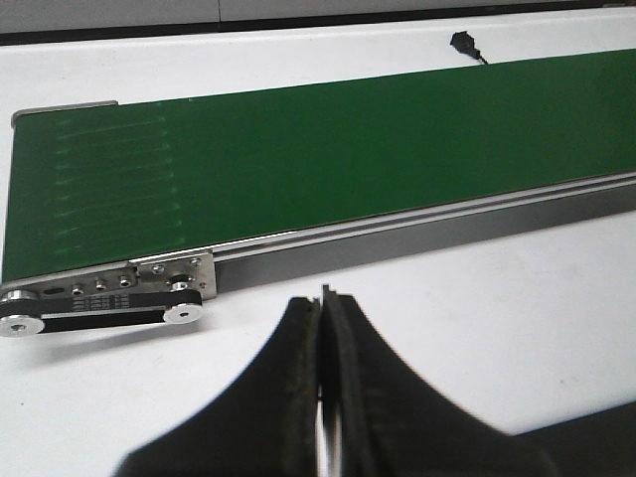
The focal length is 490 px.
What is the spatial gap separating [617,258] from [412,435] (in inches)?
18.13

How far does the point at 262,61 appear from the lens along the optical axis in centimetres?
56.0

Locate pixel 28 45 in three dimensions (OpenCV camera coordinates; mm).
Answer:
(-318, -187, 537)

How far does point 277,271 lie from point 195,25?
0.341m

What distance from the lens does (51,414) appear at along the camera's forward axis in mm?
327

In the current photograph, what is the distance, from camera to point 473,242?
44.1 cm

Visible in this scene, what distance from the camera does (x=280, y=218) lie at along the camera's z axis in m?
0.354

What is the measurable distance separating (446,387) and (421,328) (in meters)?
0.047

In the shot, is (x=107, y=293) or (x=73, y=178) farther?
(x=73, y=178)

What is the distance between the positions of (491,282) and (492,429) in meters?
0.376

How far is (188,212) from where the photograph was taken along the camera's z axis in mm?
349

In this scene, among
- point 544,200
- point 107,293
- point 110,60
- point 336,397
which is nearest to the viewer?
point 336,397

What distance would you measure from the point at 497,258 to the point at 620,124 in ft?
0.549

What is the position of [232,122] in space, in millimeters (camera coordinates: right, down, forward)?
(-72, -78, 405)

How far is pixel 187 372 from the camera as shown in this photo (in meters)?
0.352

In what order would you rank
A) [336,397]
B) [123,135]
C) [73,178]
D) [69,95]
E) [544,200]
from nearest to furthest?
[336,397], [73,178], [123,135], [544,200], [69,95]

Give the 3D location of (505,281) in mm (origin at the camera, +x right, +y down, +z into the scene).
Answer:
(160, 56, 420)

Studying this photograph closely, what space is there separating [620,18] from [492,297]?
52.3 cm

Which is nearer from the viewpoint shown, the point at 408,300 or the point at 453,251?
the point at 408,300

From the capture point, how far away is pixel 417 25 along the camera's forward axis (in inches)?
24.74

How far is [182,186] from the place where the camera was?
362mm

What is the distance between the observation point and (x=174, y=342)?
1.193 feet
